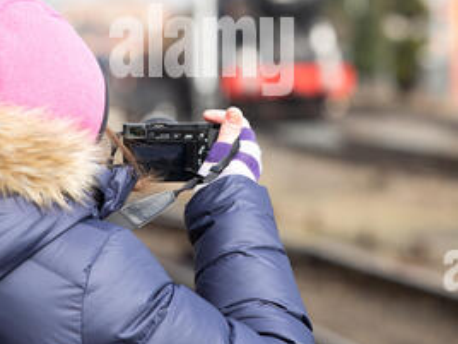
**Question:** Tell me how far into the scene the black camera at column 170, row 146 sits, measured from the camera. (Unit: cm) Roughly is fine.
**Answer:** 168 centimeters

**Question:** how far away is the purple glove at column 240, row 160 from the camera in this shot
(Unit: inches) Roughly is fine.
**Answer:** 66 inches

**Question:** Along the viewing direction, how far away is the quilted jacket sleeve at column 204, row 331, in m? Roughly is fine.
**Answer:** 1.61 meters

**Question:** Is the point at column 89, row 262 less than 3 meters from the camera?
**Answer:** yes

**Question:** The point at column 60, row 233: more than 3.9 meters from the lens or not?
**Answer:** no

